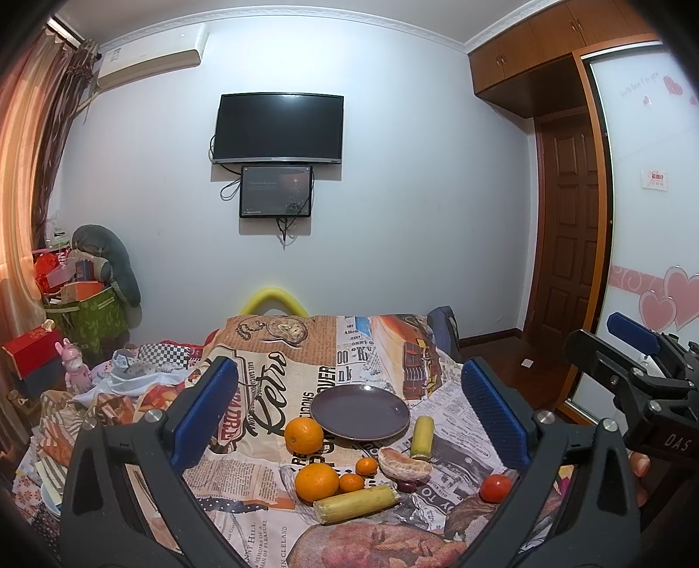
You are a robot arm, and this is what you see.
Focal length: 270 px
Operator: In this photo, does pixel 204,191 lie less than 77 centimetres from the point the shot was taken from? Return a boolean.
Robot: false
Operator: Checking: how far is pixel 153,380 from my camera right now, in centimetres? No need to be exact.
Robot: 57 centimetres
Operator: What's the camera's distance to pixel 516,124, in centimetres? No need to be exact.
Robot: 171 centimetres
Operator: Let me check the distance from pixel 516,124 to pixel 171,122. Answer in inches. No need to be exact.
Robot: 103 inches
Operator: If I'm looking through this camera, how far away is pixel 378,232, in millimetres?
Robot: 1616 millimetres
